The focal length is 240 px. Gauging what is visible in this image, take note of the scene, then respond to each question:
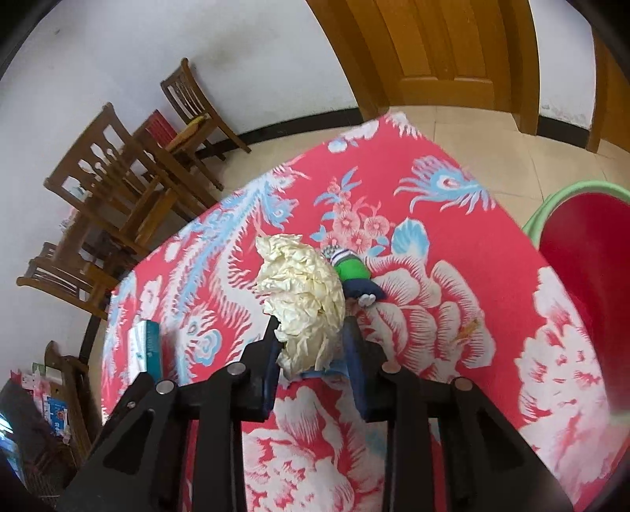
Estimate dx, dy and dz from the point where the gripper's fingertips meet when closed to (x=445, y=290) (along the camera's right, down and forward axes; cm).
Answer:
(8.1, -1.8, 0.5)

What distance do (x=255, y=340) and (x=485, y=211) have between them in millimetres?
200

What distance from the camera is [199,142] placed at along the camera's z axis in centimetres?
129.9

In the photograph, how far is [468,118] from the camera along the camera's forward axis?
2.993ft

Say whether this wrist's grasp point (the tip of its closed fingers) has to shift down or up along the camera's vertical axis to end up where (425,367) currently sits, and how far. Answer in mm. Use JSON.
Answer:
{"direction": "down", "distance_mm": 23}

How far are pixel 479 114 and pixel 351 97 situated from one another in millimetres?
729

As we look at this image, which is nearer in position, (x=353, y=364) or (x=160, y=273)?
(x=353, y=364)

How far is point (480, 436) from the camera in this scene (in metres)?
0.041

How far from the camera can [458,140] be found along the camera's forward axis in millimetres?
878

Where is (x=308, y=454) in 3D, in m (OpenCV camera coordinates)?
(-0.002, 0.120, 0.115)

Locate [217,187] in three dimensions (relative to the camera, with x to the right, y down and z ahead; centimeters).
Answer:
(-65.4, -51.0, 153.7)

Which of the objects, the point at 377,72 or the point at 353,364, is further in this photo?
the point at 377,72

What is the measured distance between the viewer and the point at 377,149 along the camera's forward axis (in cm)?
22.8

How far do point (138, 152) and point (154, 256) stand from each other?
0.808 metres

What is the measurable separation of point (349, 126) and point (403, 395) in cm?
149.1

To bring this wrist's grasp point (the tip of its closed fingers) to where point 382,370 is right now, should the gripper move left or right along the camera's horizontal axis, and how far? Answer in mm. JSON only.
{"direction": "right", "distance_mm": 23}

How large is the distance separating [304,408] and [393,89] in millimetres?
1524

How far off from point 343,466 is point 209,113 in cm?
181.6

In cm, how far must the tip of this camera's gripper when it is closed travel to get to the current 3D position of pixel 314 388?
4.5

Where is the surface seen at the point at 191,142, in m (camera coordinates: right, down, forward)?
(-0.760, -0.745, 1.250)

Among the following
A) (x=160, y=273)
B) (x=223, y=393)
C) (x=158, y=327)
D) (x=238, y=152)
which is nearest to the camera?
(x=223, y=393)

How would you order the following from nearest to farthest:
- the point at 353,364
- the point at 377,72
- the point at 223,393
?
the point at 223,393 < the point at 353,364 < the point at 377,72

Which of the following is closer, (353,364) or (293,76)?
(353,364)

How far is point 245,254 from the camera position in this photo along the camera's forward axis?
0.752ft

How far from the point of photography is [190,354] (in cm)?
19.7

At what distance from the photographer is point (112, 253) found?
1.051 meters

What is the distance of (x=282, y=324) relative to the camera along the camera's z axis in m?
0.105
